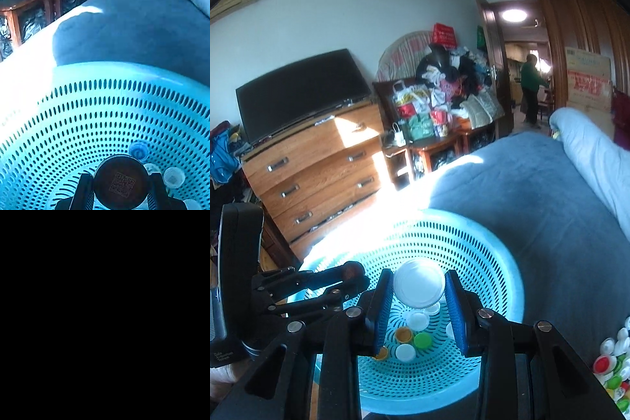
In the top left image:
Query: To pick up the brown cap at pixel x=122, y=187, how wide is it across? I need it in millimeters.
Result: 27 millimeters
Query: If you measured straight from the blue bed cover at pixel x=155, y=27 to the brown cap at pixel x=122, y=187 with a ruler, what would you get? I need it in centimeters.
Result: 64 centimeters
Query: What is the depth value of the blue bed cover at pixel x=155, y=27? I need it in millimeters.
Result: 653 millimeters
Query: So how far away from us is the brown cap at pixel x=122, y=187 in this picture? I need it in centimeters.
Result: 11 centimeters
